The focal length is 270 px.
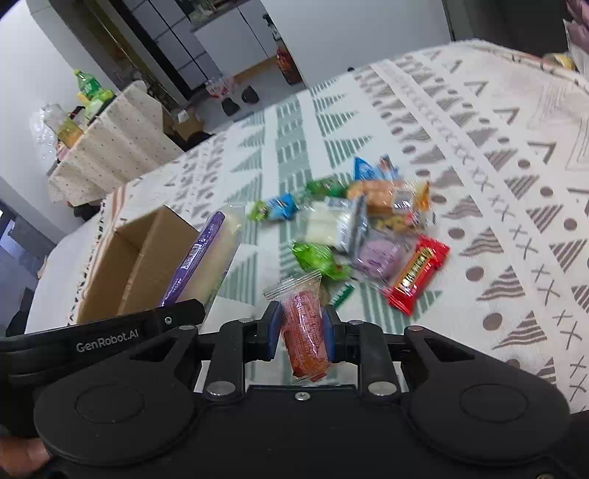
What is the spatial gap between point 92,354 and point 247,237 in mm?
274

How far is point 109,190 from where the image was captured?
0.766 meters

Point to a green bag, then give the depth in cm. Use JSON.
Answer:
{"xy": [316, 258], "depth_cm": 24.3}

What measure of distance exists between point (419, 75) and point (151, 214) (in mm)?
474

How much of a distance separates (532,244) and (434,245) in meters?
0.097

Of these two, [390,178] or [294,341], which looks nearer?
[294,341]

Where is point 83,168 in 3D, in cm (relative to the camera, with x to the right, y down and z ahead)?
(-73.4, -24.9, 67.4)

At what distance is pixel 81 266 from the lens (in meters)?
0.623

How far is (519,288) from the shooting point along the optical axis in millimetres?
167

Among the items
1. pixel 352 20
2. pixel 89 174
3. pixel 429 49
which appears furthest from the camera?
pixel 352 20

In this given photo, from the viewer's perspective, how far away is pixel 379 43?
1121 mm

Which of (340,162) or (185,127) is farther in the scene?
(185,127)

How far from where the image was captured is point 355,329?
9.7 cm

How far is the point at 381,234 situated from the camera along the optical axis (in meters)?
0.238

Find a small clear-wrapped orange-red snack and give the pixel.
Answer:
[306,328]

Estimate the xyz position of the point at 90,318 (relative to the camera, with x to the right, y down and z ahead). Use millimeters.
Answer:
(-292, 105, 285)

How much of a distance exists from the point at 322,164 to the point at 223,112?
1915 millimetres

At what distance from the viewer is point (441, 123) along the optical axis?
307mm

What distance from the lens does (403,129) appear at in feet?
1.091

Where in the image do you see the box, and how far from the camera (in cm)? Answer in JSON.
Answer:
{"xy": [136, 265], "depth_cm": 24.4}

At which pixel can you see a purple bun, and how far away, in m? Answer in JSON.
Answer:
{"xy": [379, 253], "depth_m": 0.226}

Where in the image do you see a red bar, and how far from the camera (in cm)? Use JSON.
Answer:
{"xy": [417, 274], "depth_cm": 20.8}
